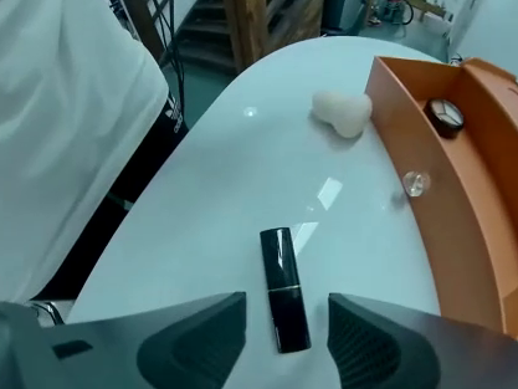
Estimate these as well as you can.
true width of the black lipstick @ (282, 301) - 1.9 centimeters
